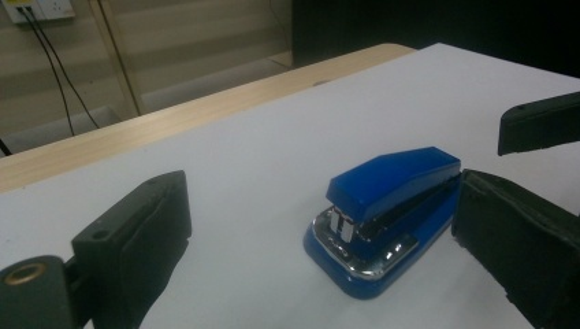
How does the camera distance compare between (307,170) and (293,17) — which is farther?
(293,17)

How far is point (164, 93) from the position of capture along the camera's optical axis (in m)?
1.37

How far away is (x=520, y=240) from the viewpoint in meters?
0.06

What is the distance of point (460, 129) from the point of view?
0.30 meters

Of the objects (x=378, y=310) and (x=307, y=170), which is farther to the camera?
(x=307, y=170)

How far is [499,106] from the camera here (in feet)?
1.11

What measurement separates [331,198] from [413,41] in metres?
0.82

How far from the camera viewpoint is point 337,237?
0.572 feet

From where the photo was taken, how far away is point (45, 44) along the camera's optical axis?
0.99 meters

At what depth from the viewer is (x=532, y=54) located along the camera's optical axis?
618mm

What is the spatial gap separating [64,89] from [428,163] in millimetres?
1299

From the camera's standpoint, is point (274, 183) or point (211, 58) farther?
point (211, 58)

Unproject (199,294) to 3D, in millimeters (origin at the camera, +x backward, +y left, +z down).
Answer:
(-167, 51, 73)

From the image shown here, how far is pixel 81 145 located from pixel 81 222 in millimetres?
145

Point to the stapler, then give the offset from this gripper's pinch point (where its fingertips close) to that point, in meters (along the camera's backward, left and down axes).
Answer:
[390, 206], offset (-0.046, -0.044, 0.015)

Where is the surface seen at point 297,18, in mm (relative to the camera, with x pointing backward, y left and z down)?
(-1219, -30, -602)

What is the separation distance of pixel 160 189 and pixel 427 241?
0.17m

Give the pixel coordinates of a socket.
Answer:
(37, 7)

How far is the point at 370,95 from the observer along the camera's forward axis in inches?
14.11
